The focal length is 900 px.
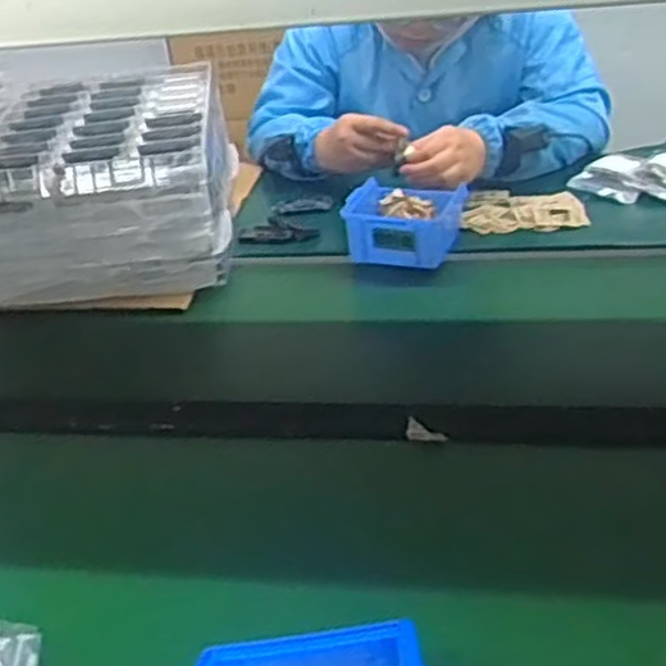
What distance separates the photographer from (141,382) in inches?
42.06

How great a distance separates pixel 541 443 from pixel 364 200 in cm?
39.9

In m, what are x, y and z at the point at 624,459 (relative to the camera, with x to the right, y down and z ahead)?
(0.248, 0.105, 0.790)

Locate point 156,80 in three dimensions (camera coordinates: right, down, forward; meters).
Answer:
(-0.263, -0.379, 1.306)

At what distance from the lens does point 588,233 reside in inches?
41.74

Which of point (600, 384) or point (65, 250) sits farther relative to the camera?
point (65, 250)

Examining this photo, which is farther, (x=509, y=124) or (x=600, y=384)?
(x=509, y=124)

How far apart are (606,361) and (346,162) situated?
1.441 ft

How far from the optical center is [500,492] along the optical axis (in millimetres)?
780

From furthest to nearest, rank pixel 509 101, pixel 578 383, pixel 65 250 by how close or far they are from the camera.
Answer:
pixel 509 101 → pixel 65 250 → pixel 578 383

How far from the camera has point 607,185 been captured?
3.646ft

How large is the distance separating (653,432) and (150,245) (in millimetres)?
553

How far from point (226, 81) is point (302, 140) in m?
0.912

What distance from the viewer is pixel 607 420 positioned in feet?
2.552

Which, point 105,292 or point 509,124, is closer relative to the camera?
point 105,292

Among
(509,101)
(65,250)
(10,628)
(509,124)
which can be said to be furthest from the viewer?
(509,101)

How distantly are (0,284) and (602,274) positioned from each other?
0.669 m

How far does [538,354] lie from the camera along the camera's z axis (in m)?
0.896

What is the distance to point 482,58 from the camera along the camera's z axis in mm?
1284

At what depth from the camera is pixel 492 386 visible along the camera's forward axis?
2.968 ft

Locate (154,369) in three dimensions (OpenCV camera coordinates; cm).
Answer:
(-21.0, 4.1, 105.6)

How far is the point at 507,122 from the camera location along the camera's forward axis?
3.767 feet

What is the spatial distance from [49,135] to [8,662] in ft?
2.381
